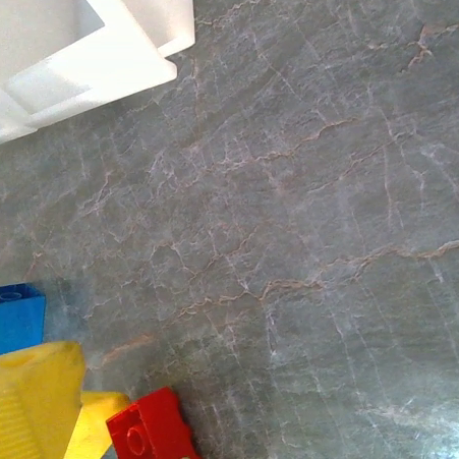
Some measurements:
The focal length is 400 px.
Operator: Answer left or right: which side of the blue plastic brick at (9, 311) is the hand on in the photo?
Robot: right
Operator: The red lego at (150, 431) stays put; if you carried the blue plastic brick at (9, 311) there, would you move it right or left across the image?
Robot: right
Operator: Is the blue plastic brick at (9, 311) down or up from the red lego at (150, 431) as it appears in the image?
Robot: up
